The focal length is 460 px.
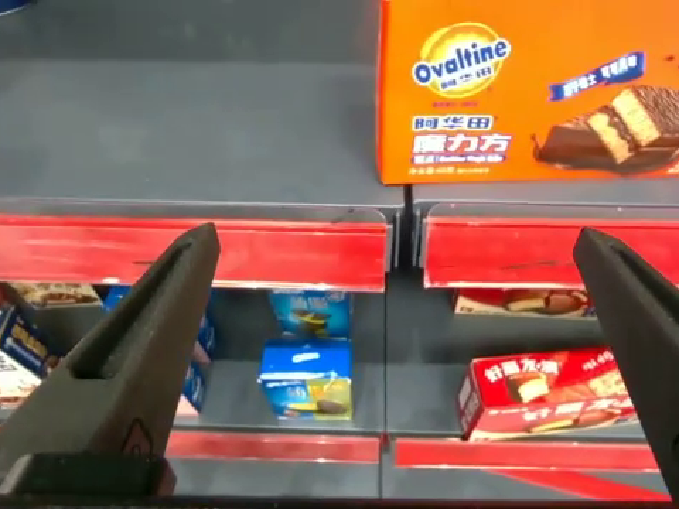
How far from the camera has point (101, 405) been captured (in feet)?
0.240

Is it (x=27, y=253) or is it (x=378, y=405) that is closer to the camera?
(x=27, y=253)

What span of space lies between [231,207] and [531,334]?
53.3 cm

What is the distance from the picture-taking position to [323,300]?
57.7 cm

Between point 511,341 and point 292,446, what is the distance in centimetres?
33.1

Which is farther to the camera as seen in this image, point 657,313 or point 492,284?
point 492,284

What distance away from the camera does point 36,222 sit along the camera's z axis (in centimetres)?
25.4

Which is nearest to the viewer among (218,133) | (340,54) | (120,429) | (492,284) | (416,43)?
(120,429)

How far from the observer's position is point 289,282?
259 mm

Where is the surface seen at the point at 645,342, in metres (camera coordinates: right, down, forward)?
(0.063, 0.018, 0.090)

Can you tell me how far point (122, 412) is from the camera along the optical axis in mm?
75

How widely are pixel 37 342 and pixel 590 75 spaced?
627mm

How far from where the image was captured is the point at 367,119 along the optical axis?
0.963ft

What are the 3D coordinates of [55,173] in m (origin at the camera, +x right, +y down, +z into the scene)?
(-0.164, -0.047, 0.276)

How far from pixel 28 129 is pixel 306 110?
176mm

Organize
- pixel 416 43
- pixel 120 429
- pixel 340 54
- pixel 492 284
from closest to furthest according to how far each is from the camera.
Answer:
pixel 120 429 < pixel 416 43 < pixel 492 284 < pixel 340 54

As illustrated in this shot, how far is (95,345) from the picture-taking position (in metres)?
0.084

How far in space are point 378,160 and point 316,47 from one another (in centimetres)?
15.3

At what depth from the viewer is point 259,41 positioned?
362 millimetres

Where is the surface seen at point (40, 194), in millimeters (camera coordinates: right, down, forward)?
(-165, -33, 265)

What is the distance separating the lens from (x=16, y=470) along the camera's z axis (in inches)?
2.43

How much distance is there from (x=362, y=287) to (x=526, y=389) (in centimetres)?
32.1

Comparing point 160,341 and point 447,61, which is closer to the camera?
point 160,341
